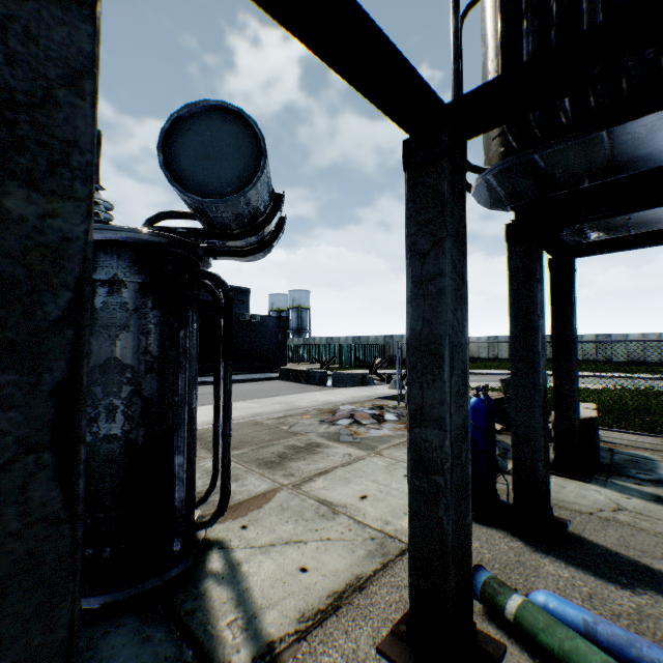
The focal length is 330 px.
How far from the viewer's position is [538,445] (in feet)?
11.9

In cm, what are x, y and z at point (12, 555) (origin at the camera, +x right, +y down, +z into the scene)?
(-63, 45, 66)

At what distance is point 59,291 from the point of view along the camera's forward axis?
0.72 metres

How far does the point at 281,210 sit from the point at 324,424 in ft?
21.5

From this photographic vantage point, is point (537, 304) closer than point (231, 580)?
No

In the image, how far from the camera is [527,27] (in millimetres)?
2752

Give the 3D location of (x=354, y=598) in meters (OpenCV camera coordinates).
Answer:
(0.19, 2.13, 2.65)

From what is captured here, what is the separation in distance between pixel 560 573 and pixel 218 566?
3.08 metres

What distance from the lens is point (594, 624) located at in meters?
2.16

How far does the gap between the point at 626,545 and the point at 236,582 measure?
3.84 metres

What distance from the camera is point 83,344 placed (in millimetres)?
750

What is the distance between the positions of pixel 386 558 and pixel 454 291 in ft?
8.62

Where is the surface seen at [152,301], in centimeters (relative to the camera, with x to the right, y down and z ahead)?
(-151, -25, 280)

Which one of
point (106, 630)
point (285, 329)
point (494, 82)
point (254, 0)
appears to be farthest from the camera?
point (285, 329)

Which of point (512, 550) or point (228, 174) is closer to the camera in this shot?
point (228, 174)

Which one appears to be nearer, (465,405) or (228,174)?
(465,405)

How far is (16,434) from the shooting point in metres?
0.67

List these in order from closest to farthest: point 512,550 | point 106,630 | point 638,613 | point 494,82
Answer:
point 494,82 < point 106,630 < point 638,613 < point 512,550

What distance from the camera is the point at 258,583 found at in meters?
2.81

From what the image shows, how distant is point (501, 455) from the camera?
236 inches

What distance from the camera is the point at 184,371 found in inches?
103

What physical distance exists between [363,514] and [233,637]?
1996 mm

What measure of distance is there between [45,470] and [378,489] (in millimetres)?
4607
